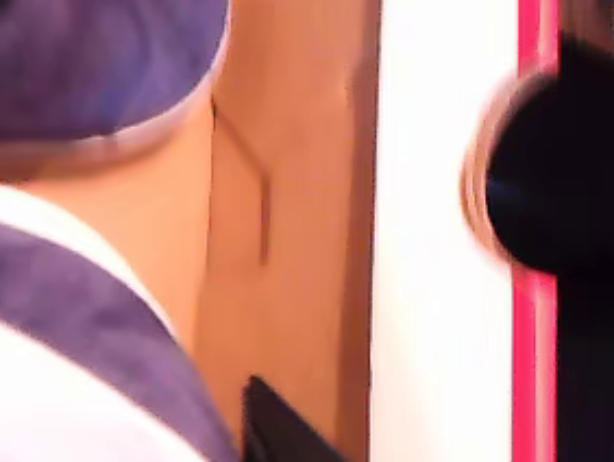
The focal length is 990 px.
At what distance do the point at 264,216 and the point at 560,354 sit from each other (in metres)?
0.083

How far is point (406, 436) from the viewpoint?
21.4 cm

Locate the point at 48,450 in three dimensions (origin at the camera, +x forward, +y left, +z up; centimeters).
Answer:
(7.7, 2.0, -1.7)

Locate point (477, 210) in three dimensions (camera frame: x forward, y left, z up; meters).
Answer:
(0.210, -0.035, 0.004)

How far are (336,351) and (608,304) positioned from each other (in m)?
0.061

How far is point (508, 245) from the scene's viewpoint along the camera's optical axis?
208 millimetres

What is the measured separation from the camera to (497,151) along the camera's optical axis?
0.209 metres

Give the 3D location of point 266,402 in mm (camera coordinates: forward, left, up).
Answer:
(121, 5, -21)

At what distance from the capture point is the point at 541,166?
8.57 inches

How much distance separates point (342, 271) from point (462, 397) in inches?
1.71

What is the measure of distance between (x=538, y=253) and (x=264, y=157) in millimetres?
81

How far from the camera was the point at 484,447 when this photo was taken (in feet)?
0.665

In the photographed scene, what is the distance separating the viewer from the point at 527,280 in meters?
0.204

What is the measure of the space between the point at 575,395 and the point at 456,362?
0.030 m

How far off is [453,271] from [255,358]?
6.5cm

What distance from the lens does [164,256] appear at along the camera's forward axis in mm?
270

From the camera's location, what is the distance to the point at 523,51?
209 millimetres

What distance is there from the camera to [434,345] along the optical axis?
213mm
